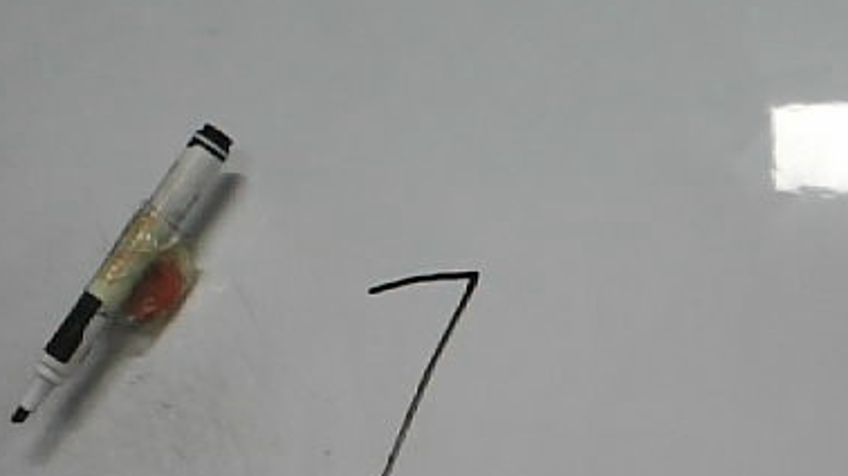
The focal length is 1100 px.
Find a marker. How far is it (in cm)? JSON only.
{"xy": [155, 225], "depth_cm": 42.8}
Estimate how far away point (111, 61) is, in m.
0.51
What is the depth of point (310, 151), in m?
0.44
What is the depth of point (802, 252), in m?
0.35
